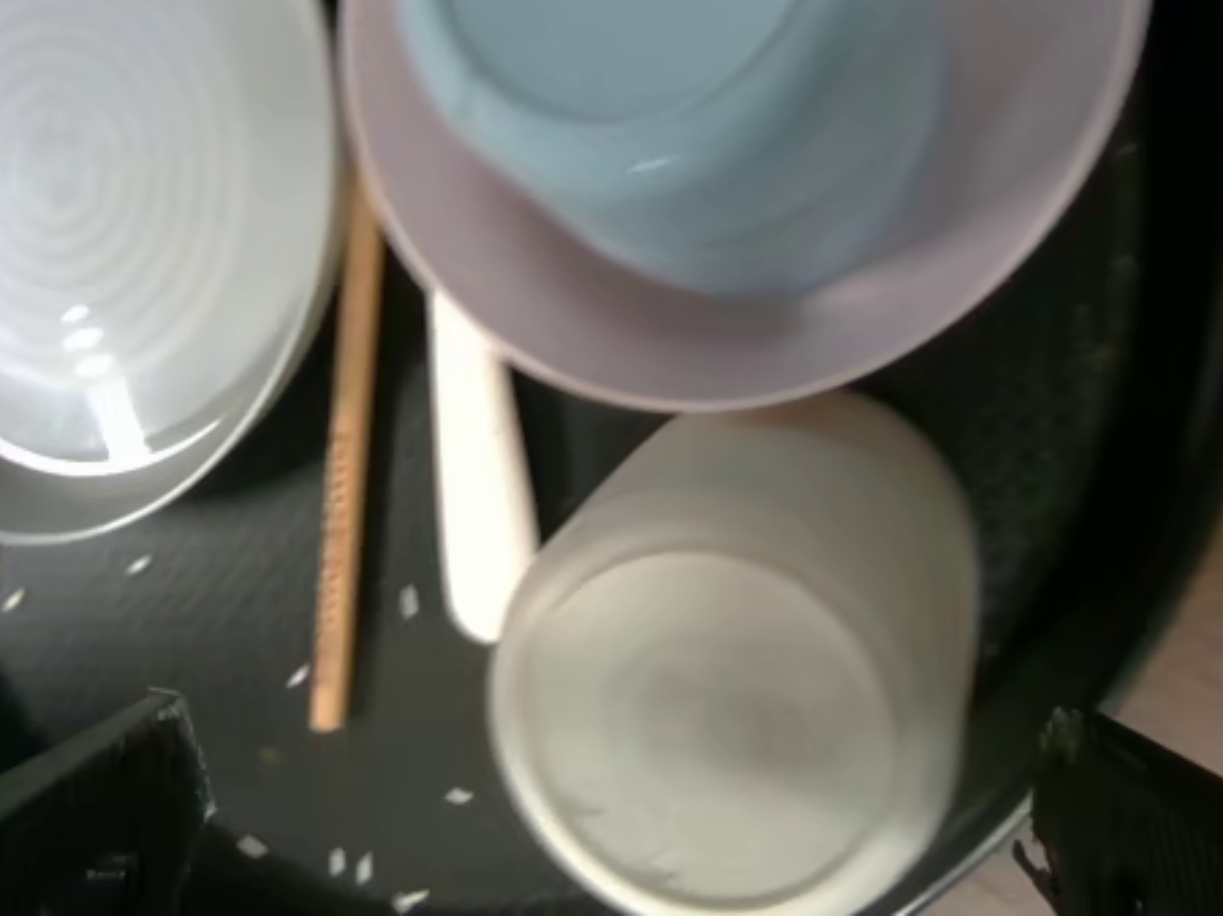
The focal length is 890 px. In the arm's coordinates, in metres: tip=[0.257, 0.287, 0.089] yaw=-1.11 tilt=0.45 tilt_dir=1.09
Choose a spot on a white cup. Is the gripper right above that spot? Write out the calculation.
White cup: pixel (737, 659)
Where the gripper would land: (642, 706)
Error right in the image: about 0.011 m
Error up in the image: about 0.007 m
Image right, in the arm's axes = (cos(yaw), sin(yaw)) = (cos(-1.11), sin(-1.11)) = (0.445, -0.896)
Image up, in the arm's axes = (-sin(yaw), cos(yaw)) = (0.896, 0.445)
Move = error right * image right + error up * image up = 0.011 * (0.445, -0.896) + 0.007 * (0.896, 0.445) = (0.011, -0.007) m
Target = tip + move = (0.257, 0.287) + (0.011, -0.007) = (0.268, 0.280) m
Length of the move = sqrt(0.011^2 + (-0.007)^2) = 0.013 m
Lined up (within 0.02 m)? 0.013 < 0.02, so yes
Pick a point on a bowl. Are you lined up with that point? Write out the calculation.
Bowl: pixel (653, 346)
Where the gripper would land: (642, 706)
Error right in the image: about -0.013 m
Error up in the image: about 0.043 m
Image right, in the arm's axes = (cos(yaw), sin(yaw)) = (cos(-1.11), sin(-1.11)) = (0.445, -0.896)
Image up, in the arm's axes = (-sin(yaw), cos(yaw)) = (0.896, 0.445)
Move = error right * image right + error up * image up = -0.013 * (0.445, -0.896) + 0.043 * (0.896, 0.445) = (0.033, 0.031) m
Target = tip + move = (0.257, 0.287) + (0.033, 0.031) = (0.290, 0.318) m
Length of the move = sqrt(0.033^2 + 0.031^2) = 0.045 m
Lined up (within 0.02 m)? 0.045 >= 0.02, so no
